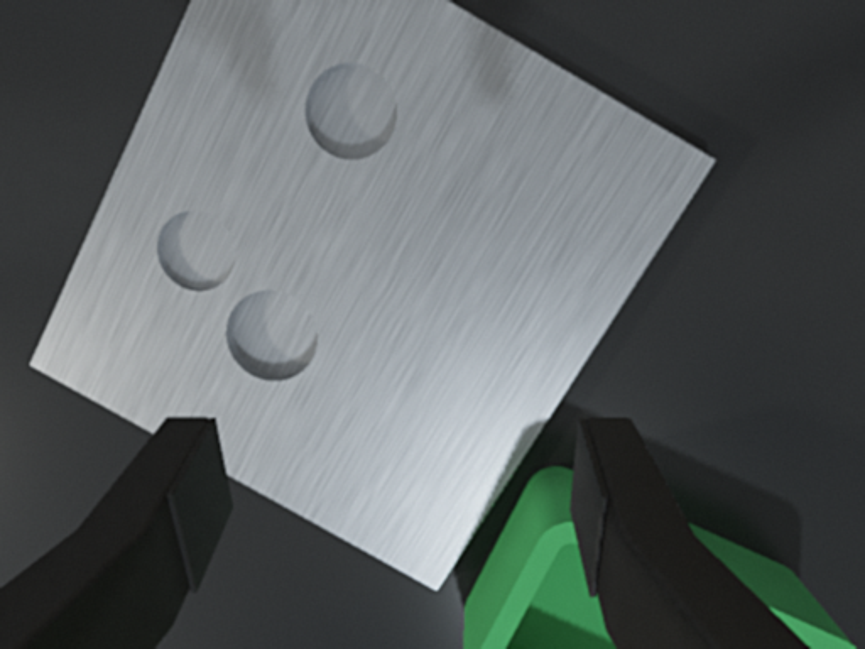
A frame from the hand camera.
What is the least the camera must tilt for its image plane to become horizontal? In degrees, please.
Approx. 12°.
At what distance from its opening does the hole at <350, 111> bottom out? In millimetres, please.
Approx. 8 millimeters.
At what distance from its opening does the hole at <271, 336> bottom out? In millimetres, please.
Approx. 8 millimeters.
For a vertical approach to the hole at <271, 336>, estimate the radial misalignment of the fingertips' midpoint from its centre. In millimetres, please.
Approx. 61 millimeters.
